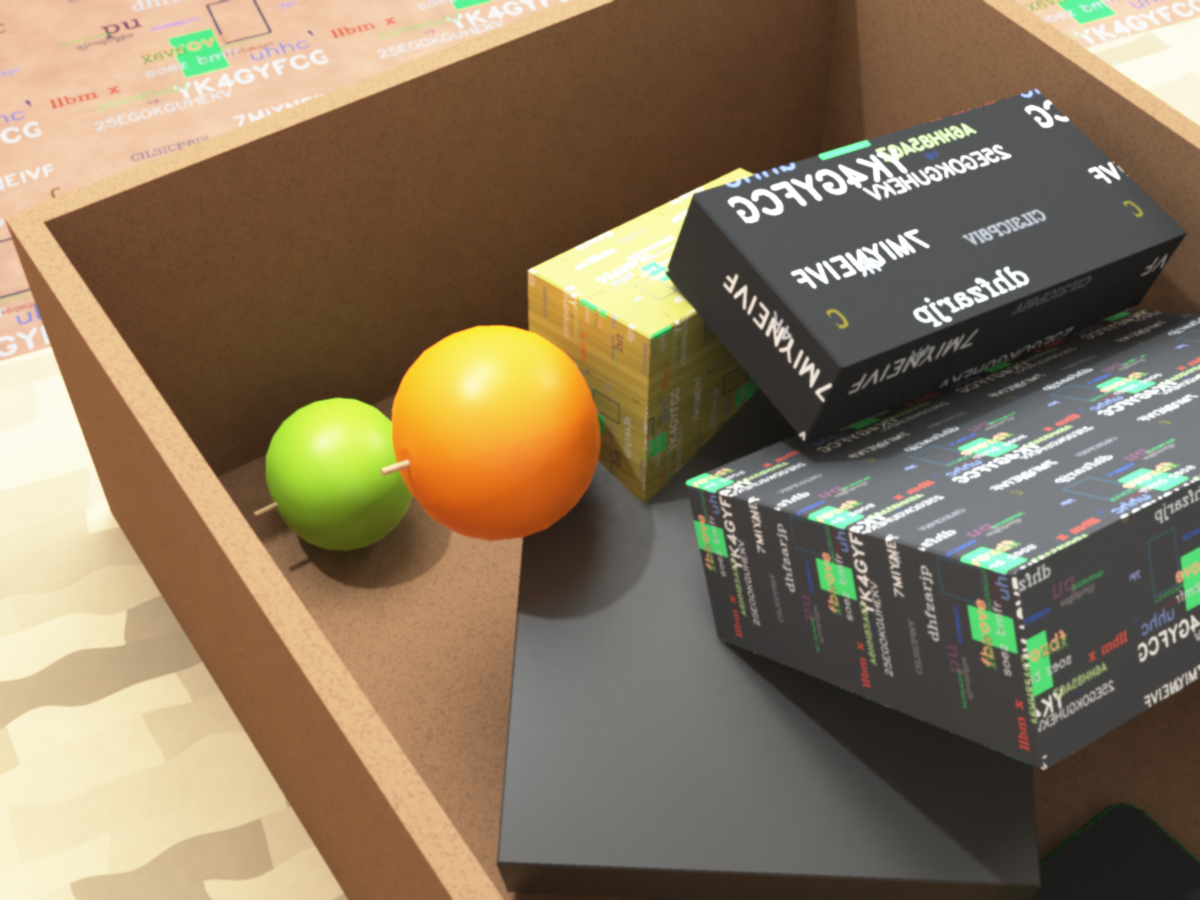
distance from camera to the box at (917, 258): 57.5 cm
pixel (477, 428) range from camera: 55.9 cm
pixel (999, 882)/pixel (343, 437) farther from lens: pixel (343, 437)
depth reading for pixel (541, 887): 59.0 cm
the box at (917, 258) → pixel (339, 53) length: 177.9 cm
range pixel (73, 427) to pixel (343, 437): 16.8 cm
